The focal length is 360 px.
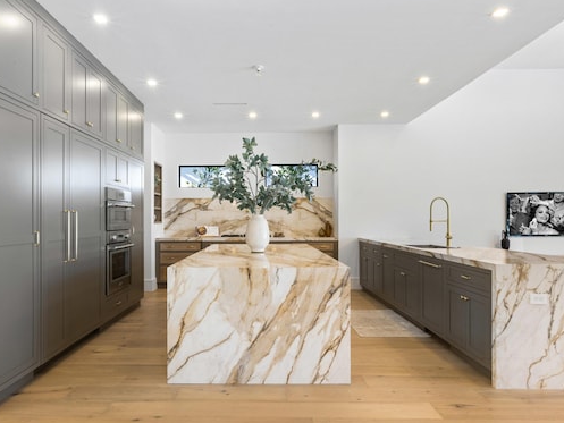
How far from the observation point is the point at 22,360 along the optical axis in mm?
2240

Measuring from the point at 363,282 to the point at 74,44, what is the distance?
4.74 meters

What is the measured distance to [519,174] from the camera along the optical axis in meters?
5.93

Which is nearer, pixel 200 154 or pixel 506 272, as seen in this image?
pixel 506 272

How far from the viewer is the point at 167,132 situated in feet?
20.2

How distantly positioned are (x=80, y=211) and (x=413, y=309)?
11.1 ft

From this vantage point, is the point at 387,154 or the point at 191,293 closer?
the point at 191,293

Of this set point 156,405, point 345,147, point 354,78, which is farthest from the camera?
point 345,147

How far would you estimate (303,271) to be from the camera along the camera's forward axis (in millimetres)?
2454

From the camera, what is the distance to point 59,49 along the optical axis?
8.99ft

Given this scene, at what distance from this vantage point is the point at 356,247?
5.82 m

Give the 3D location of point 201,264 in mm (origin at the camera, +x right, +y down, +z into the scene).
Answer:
(-569, 375, 2485)

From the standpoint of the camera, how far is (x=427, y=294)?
11.6ft

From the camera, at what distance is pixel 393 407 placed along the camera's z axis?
222 cm

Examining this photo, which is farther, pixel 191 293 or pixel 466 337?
pixel 466 337

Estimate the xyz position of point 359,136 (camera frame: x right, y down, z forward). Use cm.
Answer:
(122, -120, 592)

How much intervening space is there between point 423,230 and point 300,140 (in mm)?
2529

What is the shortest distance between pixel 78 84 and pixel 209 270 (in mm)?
2073

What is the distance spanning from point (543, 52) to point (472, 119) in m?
1.16

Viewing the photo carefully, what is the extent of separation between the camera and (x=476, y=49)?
3396 millimetres

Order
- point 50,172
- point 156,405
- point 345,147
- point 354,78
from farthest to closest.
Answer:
1. point 345,147
2. point 354,78
3. point 50,172
4. point 156,405

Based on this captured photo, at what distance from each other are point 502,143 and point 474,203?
1.04 m

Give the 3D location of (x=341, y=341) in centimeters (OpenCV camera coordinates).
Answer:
(39, 89, 246)
